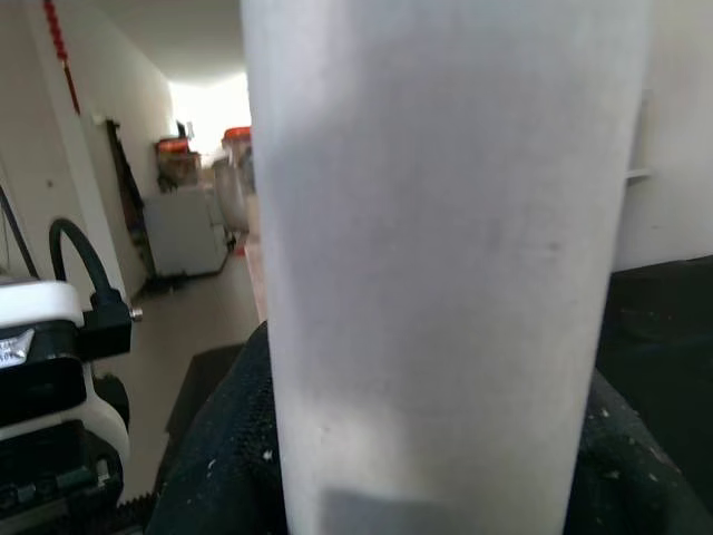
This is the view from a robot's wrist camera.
Query: Guess how far pixel (466, 174) is from the lens. Reply in plain English.
Result: Roughly 2.0 inches.
Query: I'd like the distance from the camera to pixel (279, 492). Reply in plain English.
Result: Depth: 2.4 inches.
Query: How far off is pixel (223, 408) from whoever took this picture? Reply in plain English.
Result: Estimated at 2.5 inches.
Query: Tell me how far into the scene pixel (238, 444) sits, measured from the camera. Reply in plain English.
Result: Somewhere near 2.4 inches.
Query: Please report the distance between the lens and pixel (487, 315). Reply in plain English.
Result: 2.2 inches from the camera.
Query: Pixel (223, 408) is how far from pixel (238, 444)? Reply in plain English.
Result: About 0.2 inches.
Query: How far into the scene is pixel (66, 454), counting from the camera? Reply in plain English.
Result: Approximately 5.3 inches.
Query: Pixel (435, 86) is less than 1 inch from camera, true?
Result: No.
